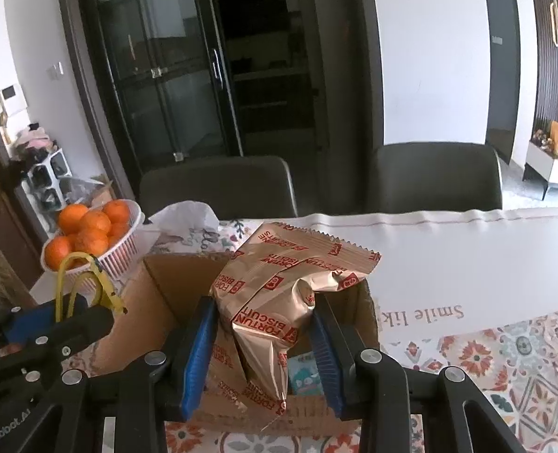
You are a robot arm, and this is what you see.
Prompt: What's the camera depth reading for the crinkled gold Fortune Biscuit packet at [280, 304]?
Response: ~0.10 metres

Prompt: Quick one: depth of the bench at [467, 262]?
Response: ~0.43 metres

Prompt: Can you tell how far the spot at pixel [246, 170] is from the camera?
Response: ~0.59 metres

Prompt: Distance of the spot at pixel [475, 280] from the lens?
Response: ~0.39 metres

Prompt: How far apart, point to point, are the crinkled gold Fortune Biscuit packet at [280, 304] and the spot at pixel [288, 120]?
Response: ~3.21 metres

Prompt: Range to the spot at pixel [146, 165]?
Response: ~1.62 metres

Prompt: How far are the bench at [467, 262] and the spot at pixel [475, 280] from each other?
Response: ~0.04 metres

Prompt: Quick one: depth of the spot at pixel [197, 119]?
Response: ~1.42 metres

